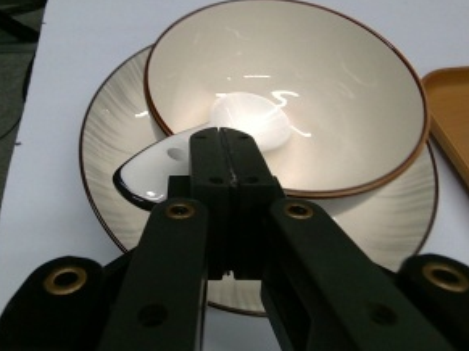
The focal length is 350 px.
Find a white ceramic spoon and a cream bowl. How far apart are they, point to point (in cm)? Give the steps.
White ceramic spoon: at (244, 111), depth ≈ 18.1 cm
Cream bowl: at (281, 49), depth ≈ 17.9 cm
Gap across the image ≈ 3.7 cm
Depth gap = 18.1 - 17.9 = 0.2 cm
Straight-line distance = sqrt(gap across the image^2 + depth gap^2) = sqrt(3.7^2 + 0.2^2) = 3.7 cm
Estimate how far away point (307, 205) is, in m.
0.078
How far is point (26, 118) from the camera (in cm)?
22.1
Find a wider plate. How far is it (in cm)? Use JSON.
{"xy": [385, 216], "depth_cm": 16.5}
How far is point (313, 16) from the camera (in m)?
0.172
